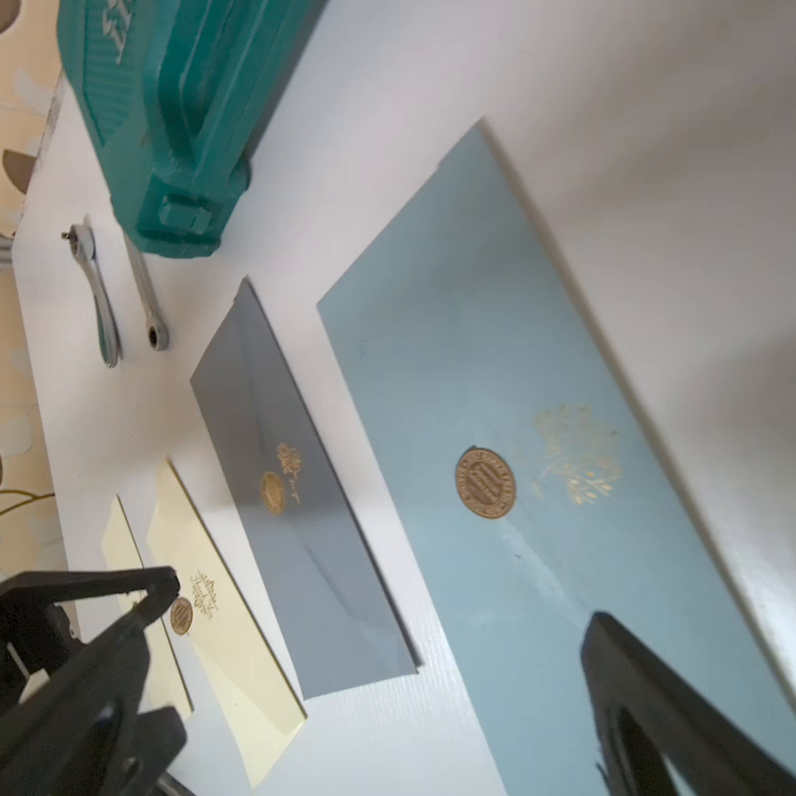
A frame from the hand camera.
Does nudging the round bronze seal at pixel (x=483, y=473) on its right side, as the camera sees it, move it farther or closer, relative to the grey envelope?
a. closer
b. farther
a
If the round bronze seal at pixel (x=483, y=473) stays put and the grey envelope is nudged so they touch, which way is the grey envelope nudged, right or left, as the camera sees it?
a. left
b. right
b
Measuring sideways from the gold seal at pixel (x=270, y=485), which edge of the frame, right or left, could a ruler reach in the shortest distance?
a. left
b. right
a
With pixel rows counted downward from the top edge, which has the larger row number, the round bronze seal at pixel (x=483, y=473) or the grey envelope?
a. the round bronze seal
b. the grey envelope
b
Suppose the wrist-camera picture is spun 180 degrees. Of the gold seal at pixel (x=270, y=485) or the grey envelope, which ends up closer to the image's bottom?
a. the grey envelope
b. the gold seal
b
